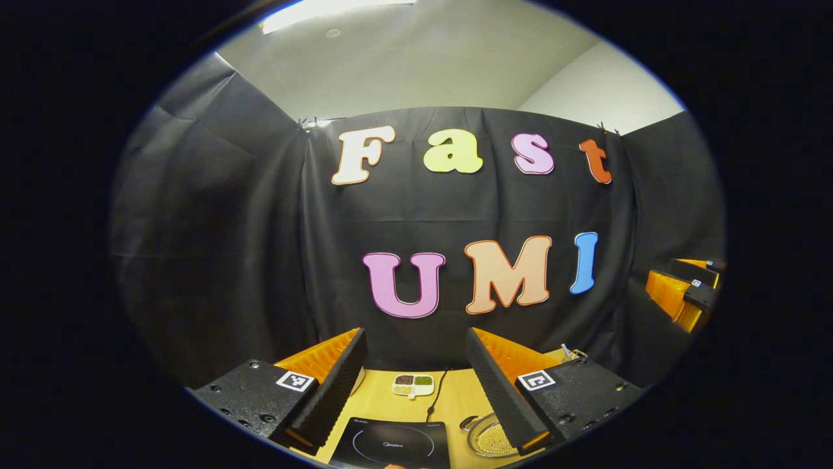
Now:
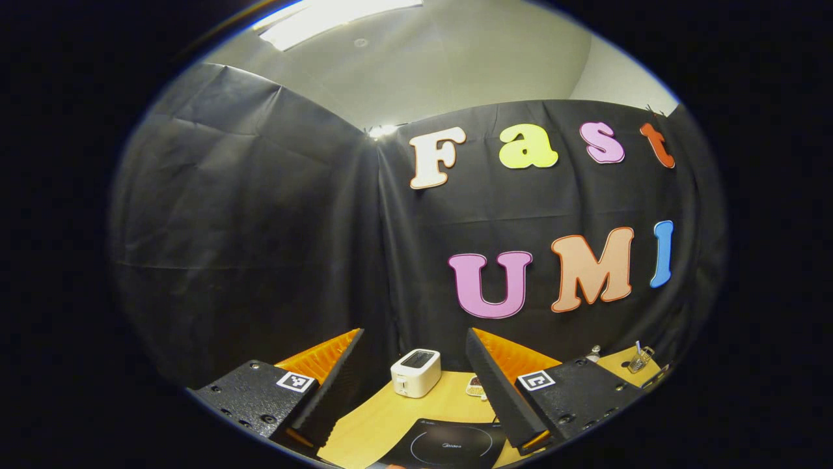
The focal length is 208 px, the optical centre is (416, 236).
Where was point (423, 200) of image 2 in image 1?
[342, 196]
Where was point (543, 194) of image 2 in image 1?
[462, 198]
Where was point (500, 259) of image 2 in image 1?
[413, 260]
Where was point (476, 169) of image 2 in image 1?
[399, 169]
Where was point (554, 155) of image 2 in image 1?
[479, 162]
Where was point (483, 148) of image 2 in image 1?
[410, 149]
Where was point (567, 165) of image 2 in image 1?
[490, 173]
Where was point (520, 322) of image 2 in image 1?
[435, 323]
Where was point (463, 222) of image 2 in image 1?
[377, 221]
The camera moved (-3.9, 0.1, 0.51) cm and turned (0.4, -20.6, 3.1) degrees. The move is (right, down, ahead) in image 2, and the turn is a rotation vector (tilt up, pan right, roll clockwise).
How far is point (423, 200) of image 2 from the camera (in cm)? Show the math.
Match in image 1: (342, 196)
Lens distortion: small
Corrected for the turn = (342, 196) rotated by (-0.4, 20.6, -3.1) degrees = (418, 202)
Parallax in x = 418 − 423 = -5 px, too small to triangulate
Depth ≈ 76.7 cm
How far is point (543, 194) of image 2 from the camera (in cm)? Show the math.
Match in image 1: (462, 198)
Lens distortion: too large to triangulate
Depth ≈ 58.1 cm
